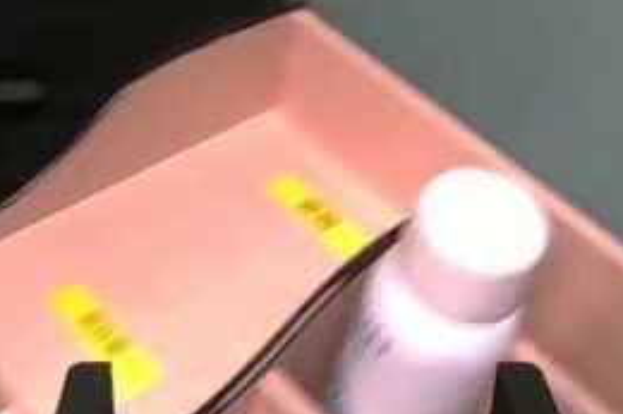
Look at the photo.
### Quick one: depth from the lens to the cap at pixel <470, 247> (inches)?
Maybe 9.3 in.

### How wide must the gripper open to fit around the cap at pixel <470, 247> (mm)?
About 31 mm, judging by the image.

